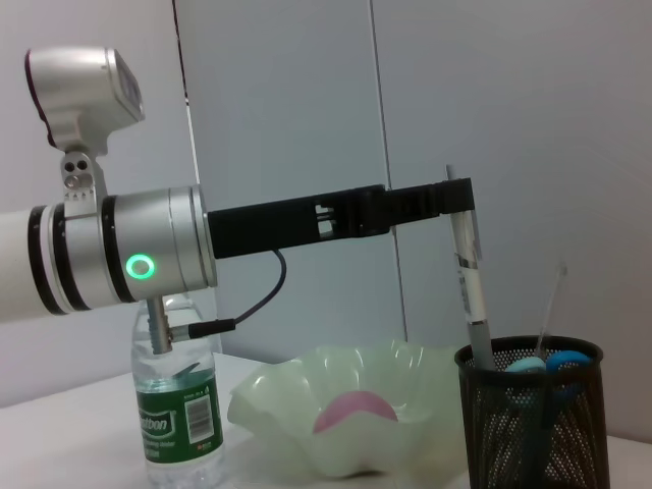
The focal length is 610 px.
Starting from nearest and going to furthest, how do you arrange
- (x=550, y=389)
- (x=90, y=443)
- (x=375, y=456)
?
(x=550, y=389) < (x=375, y=456) < (x=90, y=443)

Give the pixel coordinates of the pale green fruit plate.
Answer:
[276,409]

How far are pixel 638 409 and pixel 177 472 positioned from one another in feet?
1.122

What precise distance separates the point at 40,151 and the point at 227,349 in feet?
1.232

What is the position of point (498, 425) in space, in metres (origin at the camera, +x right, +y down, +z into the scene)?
(0.090, 0.098, 0.339)

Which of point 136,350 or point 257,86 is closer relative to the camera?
point 136,350

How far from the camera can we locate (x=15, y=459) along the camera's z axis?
579 millimetres

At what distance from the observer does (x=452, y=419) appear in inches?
17.72

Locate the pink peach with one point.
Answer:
(351, 409)

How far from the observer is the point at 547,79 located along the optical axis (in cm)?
47.3

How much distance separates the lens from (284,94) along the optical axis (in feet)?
2.383

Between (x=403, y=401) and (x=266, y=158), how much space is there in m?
0.357

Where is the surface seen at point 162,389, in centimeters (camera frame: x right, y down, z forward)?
(-12.4, 10.4, 45.1)

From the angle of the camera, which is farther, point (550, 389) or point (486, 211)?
point (486, 211)

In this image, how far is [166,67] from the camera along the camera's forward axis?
88.6 centimetres

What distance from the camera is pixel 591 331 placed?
47.8 centimetres

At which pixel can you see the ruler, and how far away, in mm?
(551,305), 499 mm

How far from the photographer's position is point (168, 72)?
88.8 cm

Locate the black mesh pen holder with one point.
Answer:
(531, 429)

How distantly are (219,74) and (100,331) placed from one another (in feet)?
1.245

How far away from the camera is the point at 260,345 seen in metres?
0.855

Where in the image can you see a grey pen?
(472, 290)
